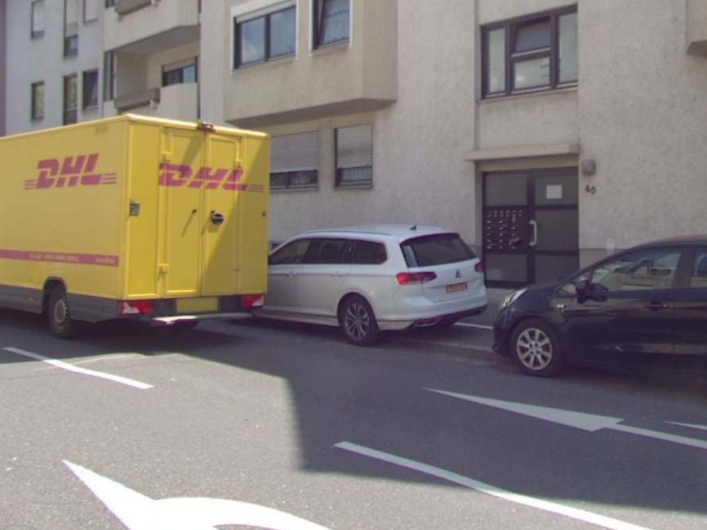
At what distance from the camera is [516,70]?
13356 millimetres

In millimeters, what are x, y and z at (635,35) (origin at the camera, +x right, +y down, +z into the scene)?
(4217, -3317, 11313)

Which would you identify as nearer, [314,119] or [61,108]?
[314,119]

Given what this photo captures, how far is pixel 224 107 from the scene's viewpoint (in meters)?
18.7

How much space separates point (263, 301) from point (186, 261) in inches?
52.3

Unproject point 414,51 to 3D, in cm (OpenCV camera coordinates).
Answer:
(117, -398, 1479)

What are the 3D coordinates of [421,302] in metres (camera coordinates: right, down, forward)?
(0.85, 0.45, 9.78)

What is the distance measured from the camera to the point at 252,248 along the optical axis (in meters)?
10.4

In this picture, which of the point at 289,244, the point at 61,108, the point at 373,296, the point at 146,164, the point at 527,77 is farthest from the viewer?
the point at 61,108

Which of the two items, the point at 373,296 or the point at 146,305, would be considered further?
the point at 373,296

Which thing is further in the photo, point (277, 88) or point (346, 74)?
point (277, 88)

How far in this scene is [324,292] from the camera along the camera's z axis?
10759mm

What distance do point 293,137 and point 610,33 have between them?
26.7 ft

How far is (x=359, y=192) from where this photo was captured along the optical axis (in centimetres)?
1614

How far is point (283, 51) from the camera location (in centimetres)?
1750

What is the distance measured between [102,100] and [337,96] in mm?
11930

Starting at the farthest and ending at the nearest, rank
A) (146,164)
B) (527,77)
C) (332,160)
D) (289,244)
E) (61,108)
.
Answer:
(61,108) > (332,160) > (527,77) > (289,244) > (146,164)

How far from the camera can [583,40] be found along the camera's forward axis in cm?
1199

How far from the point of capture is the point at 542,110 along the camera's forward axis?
12.8 metres

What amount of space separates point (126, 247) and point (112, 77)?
16.9m

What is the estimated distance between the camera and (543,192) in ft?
42.7

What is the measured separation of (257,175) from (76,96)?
1782 centimetres

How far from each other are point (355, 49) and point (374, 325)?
695 cm
